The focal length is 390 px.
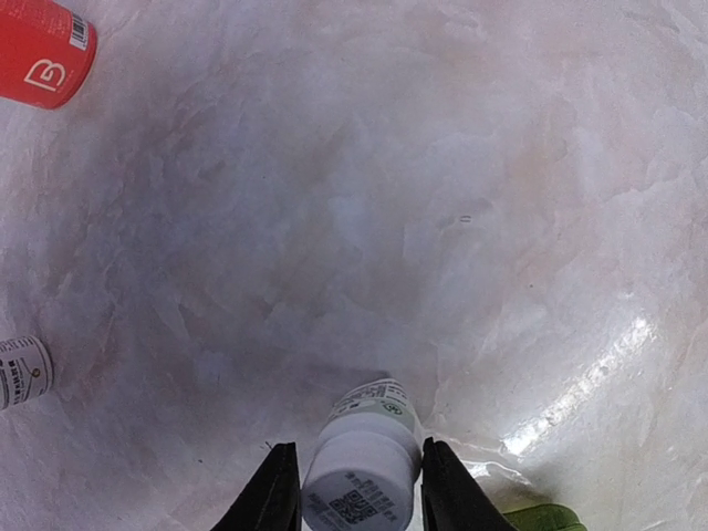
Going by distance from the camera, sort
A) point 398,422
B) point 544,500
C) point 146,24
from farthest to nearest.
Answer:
point 146,24 > point 544,500 > point 398,422

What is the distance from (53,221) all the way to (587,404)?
0.246 m

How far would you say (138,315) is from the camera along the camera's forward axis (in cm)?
14.5

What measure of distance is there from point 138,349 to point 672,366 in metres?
0.210

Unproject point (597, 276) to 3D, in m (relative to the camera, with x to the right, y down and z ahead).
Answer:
(0.079, 0.003, 0.111)

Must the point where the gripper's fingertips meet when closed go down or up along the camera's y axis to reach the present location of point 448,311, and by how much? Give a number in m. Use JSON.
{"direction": "up", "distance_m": 0.036}

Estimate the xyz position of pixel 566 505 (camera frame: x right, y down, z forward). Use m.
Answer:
(0.081, 0.091, 0.115)

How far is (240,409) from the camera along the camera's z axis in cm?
13.8

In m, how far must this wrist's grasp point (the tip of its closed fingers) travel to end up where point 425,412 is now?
0.037

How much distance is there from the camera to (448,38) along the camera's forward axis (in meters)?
0.116

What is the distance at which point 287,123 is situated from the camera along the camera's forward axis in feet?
0.421

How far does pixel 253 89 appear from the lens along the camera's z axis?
0.427ft

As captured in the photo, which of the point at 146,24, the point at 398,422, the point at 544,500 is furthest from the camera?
the point at 146,24

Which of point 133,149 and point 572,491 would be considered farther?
point 133,149

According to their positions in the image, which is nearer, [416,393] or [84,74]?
[416,393]

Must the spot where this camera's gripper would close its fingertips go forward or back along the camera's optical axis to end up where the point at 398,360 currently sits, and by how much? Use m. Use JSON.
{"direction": "forward", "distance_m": 0.031}

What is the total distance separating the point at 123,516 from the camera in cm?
15.9

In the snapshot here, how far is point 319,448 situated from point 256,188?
0.087 metres

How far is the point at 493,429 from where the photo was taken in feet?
0.393

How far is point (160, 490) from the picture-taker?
15.0 cm

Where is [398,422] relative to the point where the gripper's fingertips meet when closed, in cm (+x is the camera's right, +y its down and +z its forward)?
(1.0, -1.0, 0.2)

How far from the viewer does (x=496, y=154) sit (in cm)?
11.6

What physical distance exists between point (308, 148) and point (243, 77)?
4.0cm

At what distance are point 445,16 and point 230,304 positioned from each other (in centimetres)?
12.9

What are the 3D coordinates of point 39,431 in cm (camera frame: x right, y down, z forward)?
(-19.4, 10.2, 17.0)

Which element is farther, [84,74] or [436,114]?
[84,74]

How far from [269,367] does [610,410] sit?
0.405 feet
